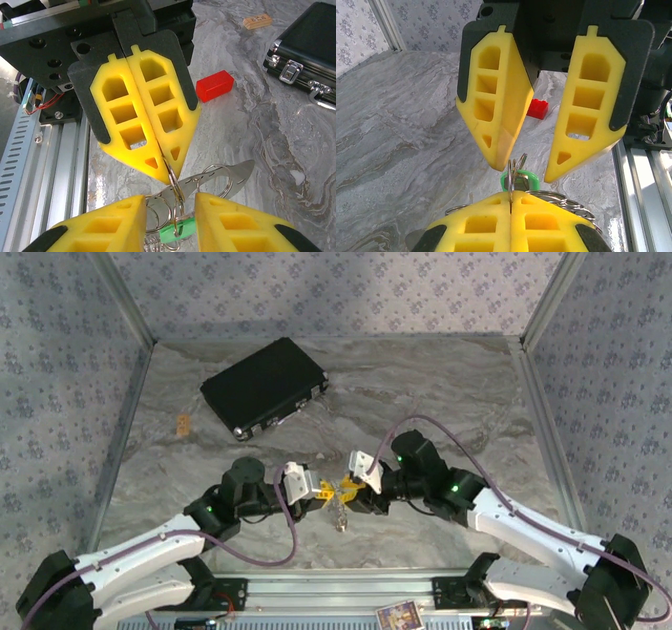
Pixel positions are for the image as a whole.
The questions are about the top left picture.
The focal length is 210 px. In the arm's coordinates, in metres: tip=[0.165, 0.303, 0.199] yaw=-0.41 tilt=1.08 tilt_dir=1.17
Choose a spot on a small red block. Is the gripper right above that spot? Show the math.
Small red block: at (214, 85)
Where the gripper would land: (172, 249)
Error right in the image ≈ 0.076 m
Error up in the image ≈ 0.235 m
Image right, in the arm's axes = (cos(yaw), sin(yaw)) = (cos(-0.41), sin(-0.41)) = (0.917, -0.399)
Image up, in the arm's axes = (-sin(yaw), cos(yaw)) = (0.399, 0.917)
Move = error right * image right + error up * image up = 0.076 * (0.917, -0.399) + 0.235 * (0.399, 0.917) = (0.163, 0.185) m
New position = tip + move = (0.165, 0.303) + (0.163, 0.185) = (0.328, 0.488) m
Distance to move = sqrt(0.163^2 + 0.185^2) = 0.247 m
Lined up (within 0.02 m)? 0.247 >= 0.02, so no
